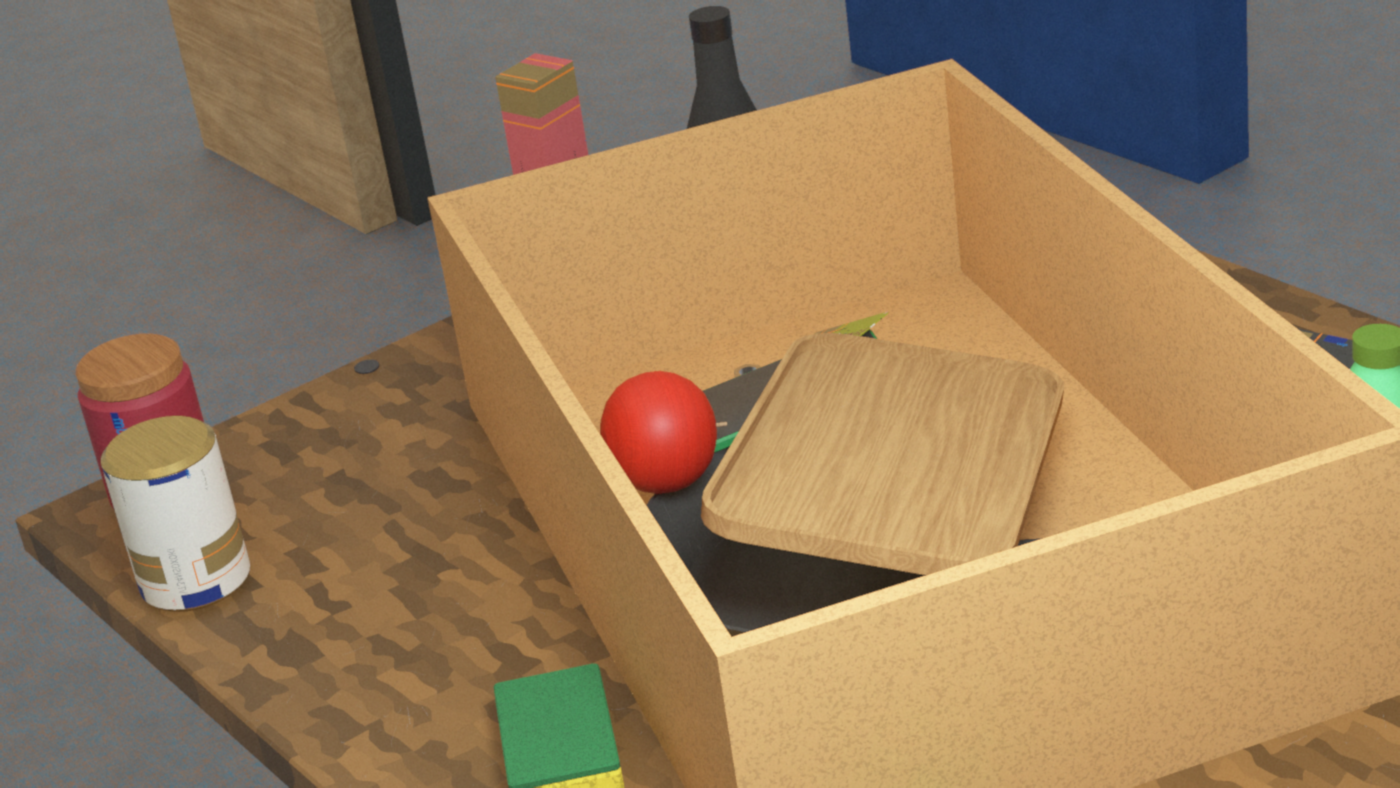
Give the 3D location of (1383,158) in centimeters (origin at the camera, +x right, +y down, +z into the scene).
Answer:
(103.0, -35.5, 364.1)

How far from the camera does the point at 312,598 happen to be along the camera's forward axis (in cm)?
157.6

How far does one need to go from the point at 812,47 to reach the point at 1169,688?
10.184 ft

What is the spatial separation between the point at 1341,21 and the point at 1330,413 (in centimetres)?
292.4

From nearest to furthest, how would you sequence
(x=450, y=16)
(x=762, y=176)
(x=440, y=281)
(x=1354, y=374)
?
(x=1354, y=374)
(x=762, y=176)
(x=440, y=281)
(x=450, y=16)

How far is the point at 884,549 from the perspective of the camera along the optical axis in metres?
1.32

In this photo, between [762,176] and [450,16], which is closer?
[762,176]

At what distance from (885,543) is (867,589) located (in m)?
0.15

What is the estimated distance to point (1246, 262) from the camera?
3.42 metres

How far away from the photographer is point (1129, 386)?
5.242ft

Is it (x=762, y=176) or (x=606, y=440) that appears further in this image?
(x=762, y=176)

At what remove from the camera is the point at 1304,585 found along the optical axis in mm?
1290

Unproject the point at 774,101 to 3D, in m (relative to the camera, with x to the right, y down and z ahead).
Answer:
(0.127, -0.498, 4.115)

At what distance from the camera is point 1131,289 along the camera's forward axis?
155.1 cm

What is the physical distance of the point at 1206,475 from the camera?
152.1cm

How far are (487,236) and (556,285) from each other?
6.7 cm

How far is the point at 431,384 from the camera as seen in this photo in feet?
5.91
